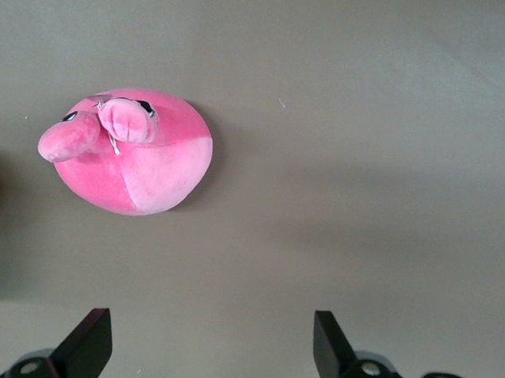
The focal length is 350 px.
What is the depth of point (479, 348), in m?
0.585
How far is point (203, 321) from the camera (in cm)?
57.2
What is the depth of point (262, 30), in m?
0.451
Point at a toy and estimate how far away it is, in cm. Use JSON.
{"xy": [131, 150], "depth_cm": 35.1}
